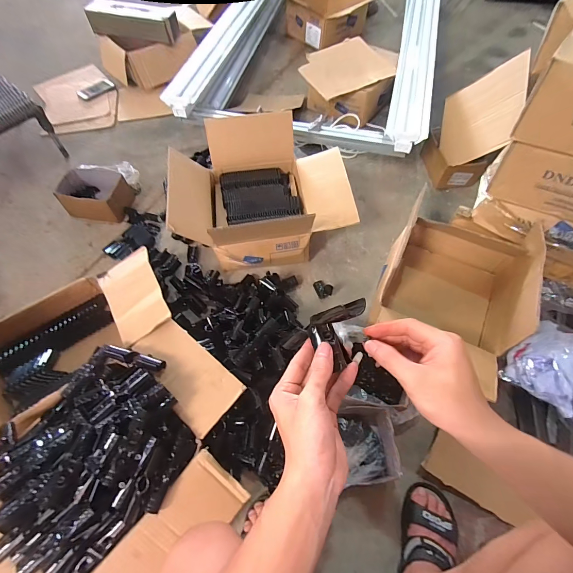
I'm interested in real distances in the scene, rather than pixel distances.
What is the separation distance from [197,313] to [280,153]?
1.854ft

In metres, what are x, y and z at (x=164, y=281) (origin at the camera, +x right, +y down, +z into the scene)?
(-0.366, -0.012, 0.934)

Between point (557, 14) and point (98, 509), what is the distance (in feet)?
4.382

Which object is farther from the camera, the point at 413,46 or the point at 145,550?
the point at 413,46

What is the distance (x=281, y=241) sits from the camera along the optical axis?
87.4 centimetres

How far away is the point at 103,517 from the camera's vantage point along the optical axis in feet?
1.683

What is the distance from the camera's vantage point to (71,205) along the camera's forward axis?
1020 mm

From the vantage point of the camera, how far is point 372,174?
3.853 ft

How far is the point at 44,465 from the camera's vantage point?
53.0cm

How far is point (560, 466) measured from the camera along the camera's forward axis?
0.260 metres

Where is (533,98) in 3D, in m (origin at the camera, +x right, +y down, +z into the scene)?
(0.443, -0.335, 0.601)

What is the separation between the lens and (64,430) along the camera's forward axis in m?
0.563

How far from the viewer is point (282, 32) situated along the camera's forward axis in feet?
5.429

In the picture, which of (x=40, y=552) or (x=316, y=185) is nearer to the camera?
(x=40, y=552)

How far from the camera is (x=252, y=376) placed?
685mm

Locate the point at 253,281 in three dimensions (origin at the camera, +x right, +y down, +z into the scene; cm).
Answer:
(-9.7, -1.1, 91.4)

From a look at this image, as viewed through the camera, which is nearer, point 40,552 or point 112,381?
point 40,552

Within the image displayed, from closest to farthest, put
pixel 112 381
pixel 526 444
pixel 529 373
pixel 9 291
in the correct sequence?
pixel 526 444 → pixel 112 381 → pixel 529 373 → pixel 9 291

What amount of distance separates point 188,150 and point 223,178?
0.327 m

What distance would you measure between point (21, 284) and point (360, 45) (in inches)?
60.01

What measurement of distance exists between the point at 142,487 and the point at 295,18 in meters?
1.950

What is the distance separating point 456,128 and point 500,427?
3.696 ft

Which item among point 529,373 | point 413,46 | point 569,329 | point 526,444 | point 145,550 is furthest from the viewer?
point 413,46
